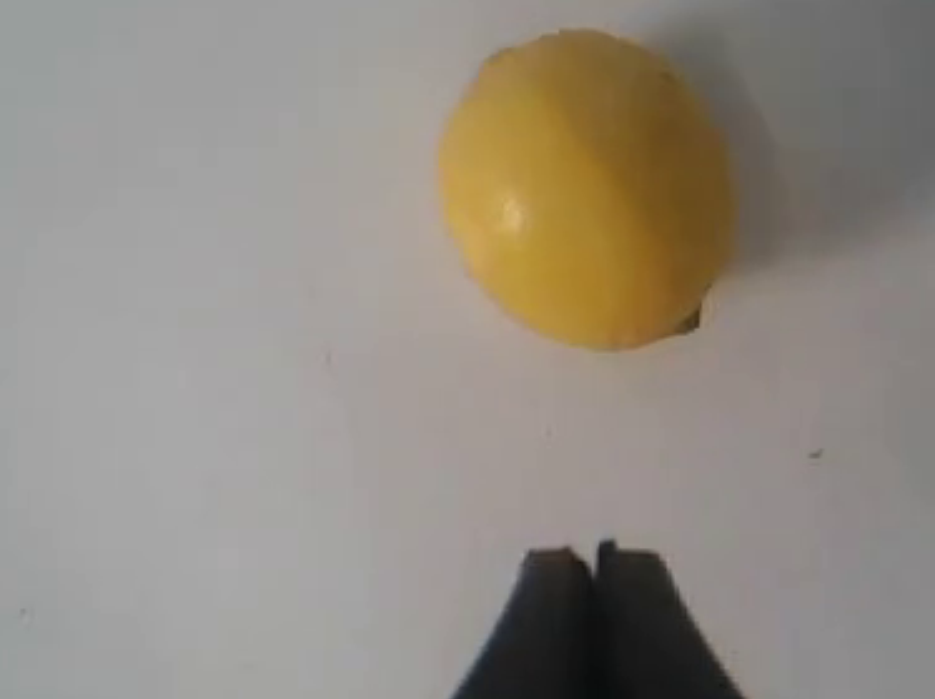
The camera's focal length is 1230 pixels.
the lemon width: 0.056 metres
